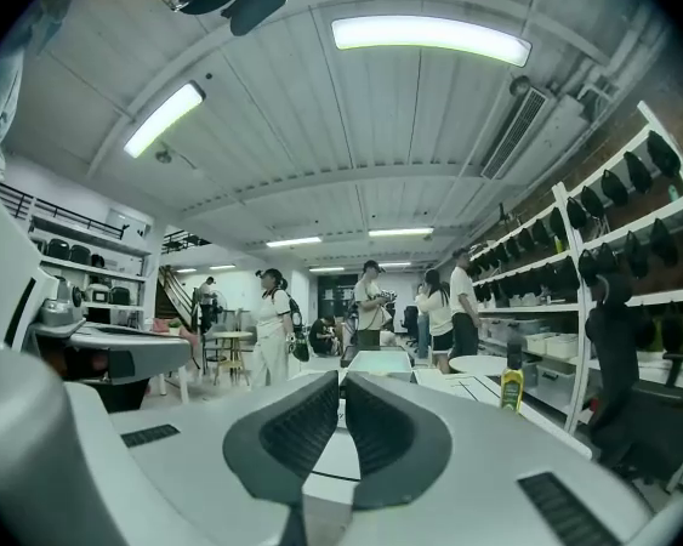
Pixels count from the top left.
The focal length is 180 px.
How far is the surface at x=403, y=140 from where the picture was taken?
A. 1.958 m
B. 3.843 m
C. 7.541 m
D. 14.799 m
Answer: A. 1.958 m
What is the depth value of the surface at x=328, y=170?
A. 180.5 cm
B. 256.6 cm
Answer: B. 256.6 cm
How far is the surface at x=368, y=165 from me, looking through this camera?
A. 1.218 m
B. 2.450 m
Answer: B. 2.450 m
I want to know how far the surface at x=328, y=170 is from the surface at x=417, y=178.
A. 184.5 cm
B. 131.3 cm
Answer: B. 131.3 cm
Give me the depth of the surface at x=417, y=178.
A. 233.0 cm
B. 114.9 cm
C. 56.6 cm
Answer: A. 233.0 cm
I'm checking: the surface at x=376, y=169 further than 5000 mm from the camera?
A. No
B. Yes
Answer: A. No
